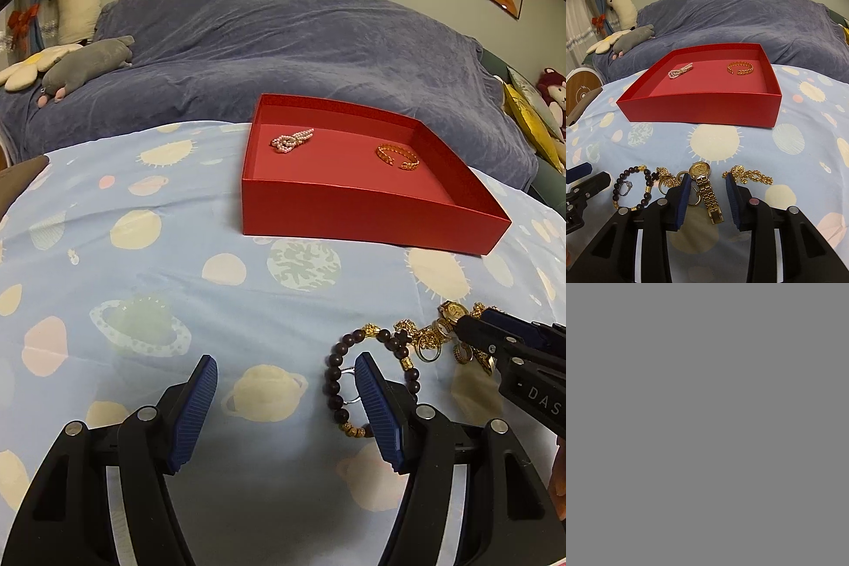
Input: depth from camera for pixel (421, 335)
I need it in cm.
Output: 16.4cm.
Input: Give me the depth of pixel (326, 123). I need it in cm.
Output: 33.7cm.
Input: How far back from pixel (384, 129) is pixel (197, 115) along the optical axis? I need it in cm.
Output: 30.9cm.
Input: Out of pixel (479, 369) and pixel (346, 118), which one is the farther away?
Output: Pixel (346, 118).
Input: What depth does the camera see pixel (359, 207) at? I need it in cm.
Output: 18.0cm.
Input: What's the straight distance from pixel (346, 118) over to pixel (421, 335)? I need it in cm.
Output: 32.0cm.
